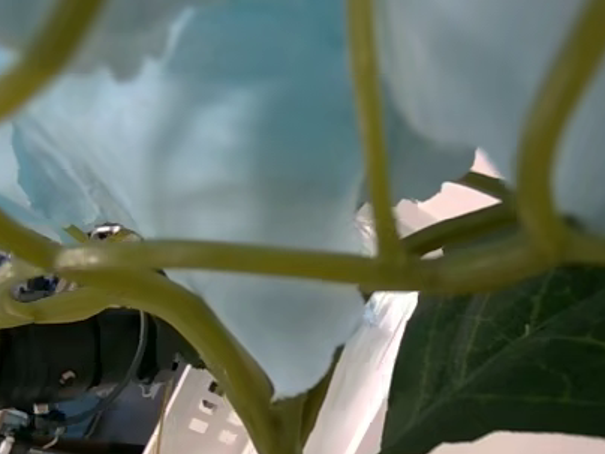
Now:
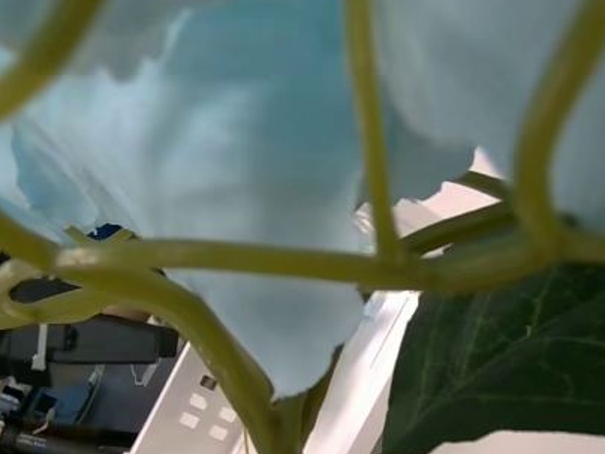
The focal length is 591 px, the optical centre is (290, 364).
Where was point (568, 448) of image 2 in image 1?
[568, 451]
